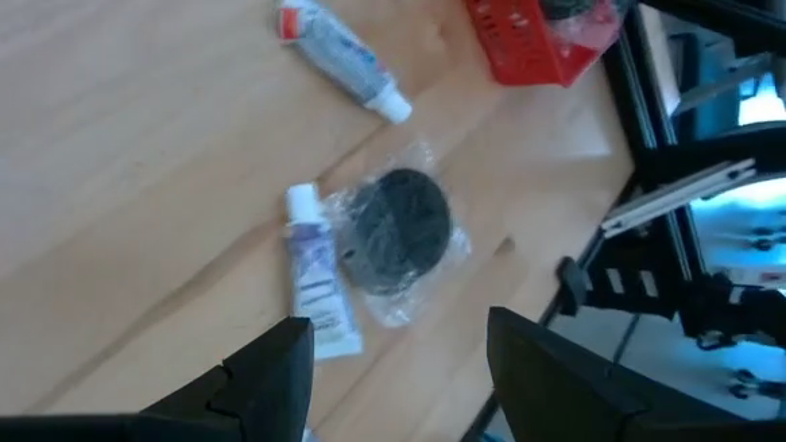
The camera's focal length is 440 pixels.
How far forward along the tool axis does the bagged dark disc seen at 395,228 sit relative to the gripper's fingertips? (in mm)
175 millimeters
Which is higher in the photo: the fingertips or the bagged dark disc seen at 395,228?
the bagged dark disc seen at 395,228
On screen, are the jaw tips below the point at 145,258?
yes
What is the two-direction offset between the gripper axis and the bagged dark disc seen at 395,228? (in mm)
14 millimeters to the right, then 30 millimeters down
